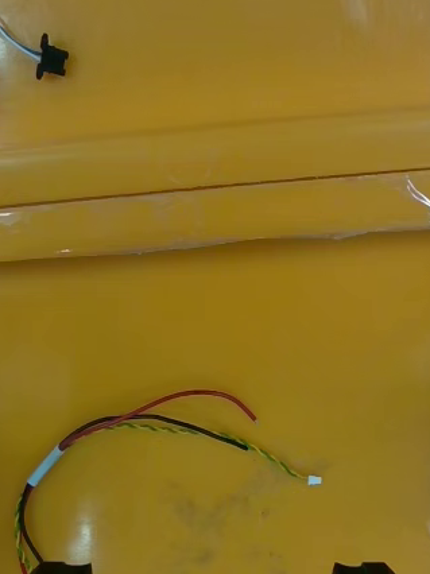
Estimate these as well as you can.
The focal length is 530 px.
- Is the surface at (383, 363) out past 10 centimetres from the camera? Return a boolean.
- True
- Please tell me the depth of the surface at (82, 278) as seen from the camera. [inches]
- Somewhere near 8.7 inches.
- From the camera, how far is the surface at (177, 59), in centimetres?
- That's 20.1 centimetres.
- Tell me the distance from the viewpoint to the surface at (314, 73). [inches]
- It's about 7.9 inches away.
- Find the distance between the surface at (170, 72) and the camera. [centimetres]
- About 20.2 centimetres.
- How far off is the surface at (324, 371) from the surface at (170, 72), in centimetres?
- Just about 13.4 centimetres.
